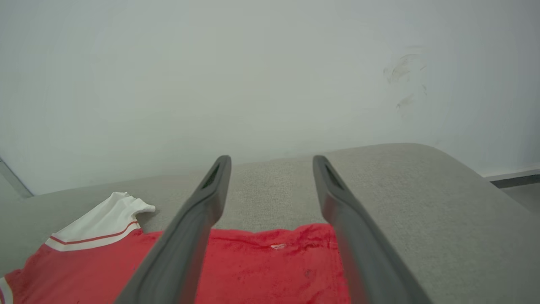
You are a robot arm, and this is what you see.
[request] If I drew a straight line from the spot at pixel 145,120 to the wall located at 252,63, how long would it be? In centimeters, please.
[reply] 36.8 centimeters.
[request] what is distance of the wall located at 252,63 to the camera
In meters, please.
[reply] 0.534 meters.
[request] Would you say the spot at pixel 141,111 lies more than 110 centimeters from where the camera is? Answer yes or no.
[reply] No.
